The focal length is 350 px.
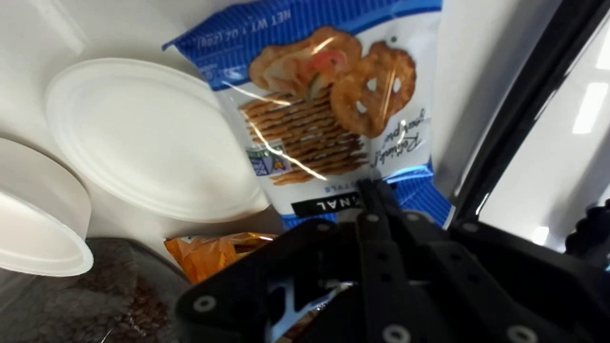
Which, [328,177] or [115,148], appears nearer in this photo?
[328,177]

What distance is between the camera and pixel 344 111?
0.145 meters

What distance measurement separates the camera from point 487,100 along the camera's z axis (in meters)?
0.184

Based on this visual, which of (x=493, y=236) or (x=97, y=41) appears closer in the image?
(x=493, y=236)

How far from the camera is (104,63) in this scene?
7.52 inches

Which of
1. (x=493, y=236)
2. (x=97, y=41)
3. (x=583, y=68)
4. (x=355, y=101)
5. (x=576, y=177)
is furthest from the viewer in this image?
(x=576, y=177)

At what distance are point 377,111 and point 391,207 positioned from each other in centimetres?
4.0

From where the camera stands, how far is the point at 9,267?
31.1cm

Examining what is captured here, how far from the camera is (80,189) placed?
27.7 centimetres

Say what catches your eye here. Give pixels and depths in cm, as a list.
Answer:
- blue pretzel bag (315, 115): 14.6 cm
- white plate (152, 142): 24.1 cm

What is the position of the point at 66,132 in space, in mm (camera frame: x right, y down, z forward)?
(-162, -28, 235)

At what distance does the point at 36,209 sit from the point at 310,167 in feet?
0.624

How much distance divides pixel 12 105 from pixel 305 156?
0.703 feet

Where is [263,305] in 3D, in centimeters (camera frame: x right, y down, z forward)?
(-1.1, 3.3, 8.7)

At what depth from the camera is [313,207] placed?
16.8cm

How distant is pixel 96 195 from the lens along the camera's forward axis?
0.990 ft

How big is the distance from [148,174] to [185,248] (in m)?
0.073

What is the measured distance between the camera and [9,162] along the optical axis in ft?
0.773
